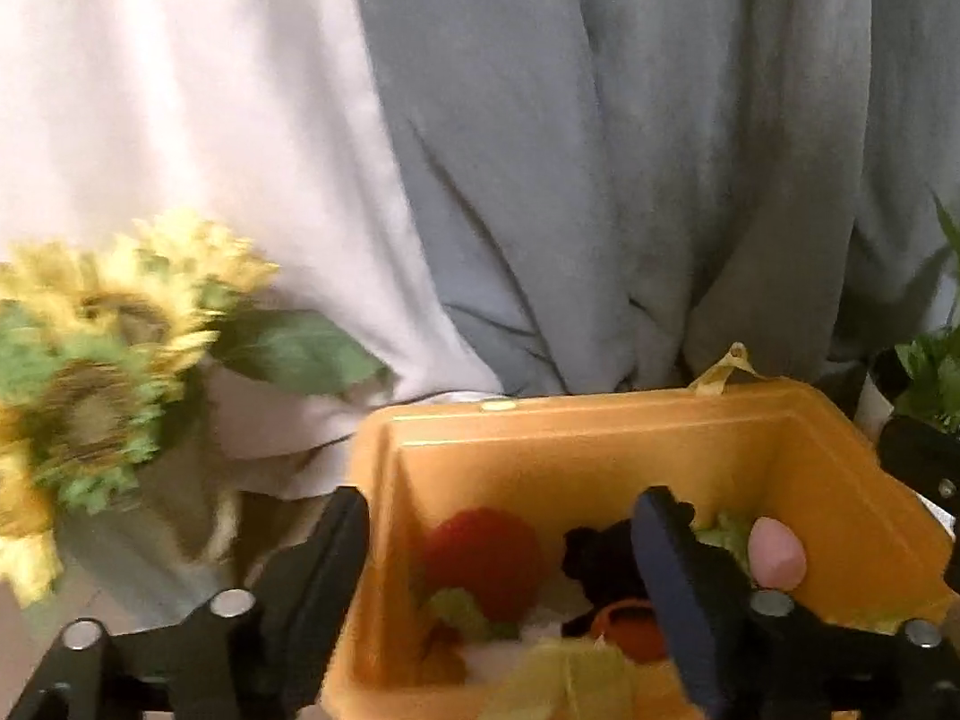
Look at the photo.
As for the orange bin and the sunflower bouquet, the farther away is the orange bin.
The camera is separated from the black mouse plush by 29.8 centimeters.
As far as I can tell, the red pompom located at (485, 550) is 30.3 centimeters from the camera.
